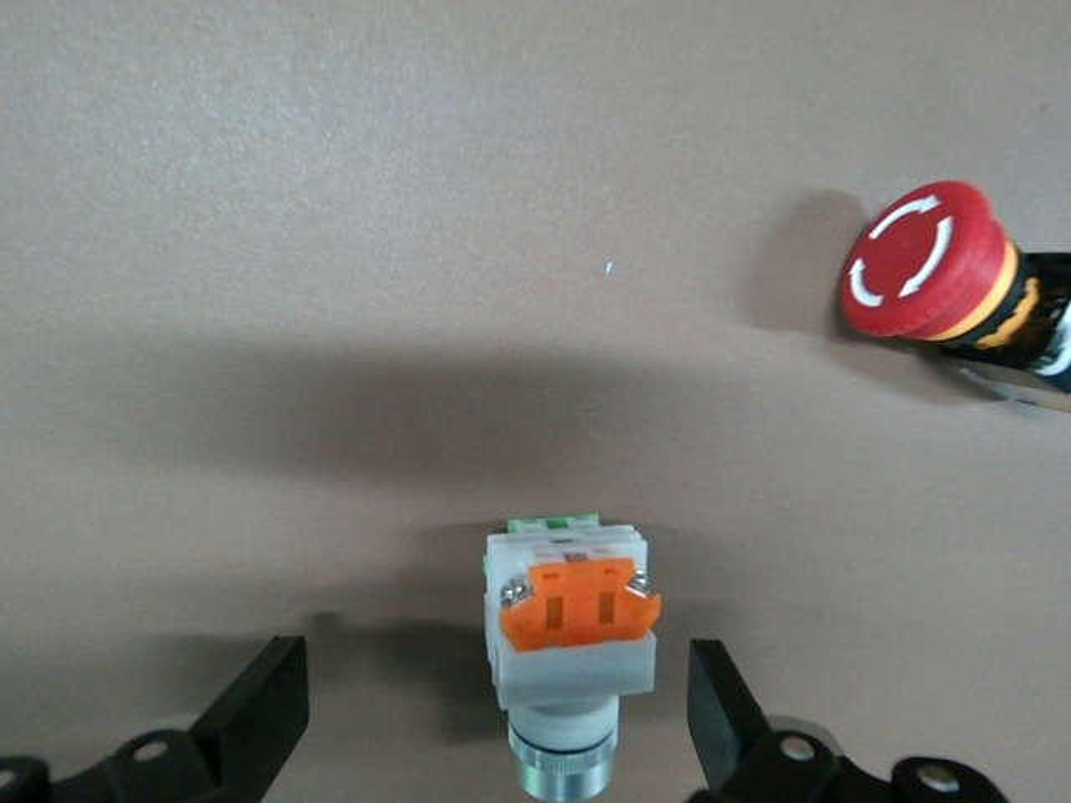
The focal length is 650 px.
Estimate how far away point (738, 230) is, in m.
0.16
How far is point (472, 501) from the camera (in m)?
0.16
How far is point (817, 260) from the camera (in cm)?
16.8
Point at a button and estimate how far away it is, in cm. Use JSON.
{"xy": [931, 268], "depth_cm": 14.2}
